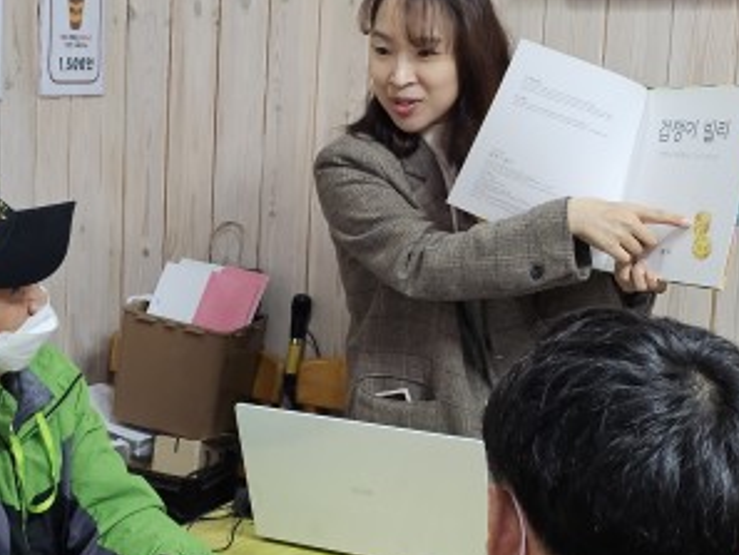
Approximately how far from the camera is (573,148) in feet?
7.46

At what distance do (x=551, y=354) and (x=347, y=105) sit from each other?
202 cm

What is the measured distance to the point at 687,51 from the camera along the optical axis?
8.89ft

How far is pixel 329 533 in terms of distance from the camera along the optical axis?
2033 millimetres

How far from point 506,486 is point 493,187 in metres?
1.27

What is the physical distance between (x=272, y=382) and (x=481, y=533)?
1140 millimetres

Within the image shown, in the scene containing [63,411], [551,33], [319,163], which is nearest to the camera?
[63,411]

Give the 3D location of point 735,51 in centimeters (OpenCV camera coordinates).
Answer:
(67, -42, 268)

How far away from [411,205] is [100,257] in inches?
35.8

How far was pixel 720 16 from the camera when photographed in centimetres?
268

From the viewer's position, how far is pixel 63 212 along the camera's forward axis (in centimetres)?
183

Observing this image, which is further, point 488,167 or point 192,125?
point 192,125

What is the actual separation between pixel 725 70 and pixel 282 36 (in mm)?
925

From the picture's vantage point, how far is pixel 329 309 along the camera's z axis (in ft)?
10.0

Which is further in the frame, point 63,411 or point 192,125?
point 192,125

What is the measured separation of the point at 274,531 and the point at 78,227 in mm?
1049

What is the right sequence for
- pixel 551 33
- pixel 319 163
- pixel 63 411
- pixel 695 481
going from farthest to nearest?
pixel 551 33
pixel 319 163
pixel 63 411
pixel 695 481

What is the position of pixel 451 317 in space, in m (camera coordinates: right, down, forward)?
(0.13, 0.06, 2.34)

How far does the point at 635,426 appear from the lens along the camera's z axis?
974 millimetres

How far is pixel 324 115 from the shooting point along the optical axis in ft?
9.91

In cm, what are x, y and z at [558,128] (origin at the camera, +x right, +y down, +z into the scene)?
(30, -24, 226)

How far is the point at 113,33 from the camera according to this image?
294 centimetres

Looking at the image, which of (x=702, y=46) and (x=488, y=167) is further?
(x=702, y=46)
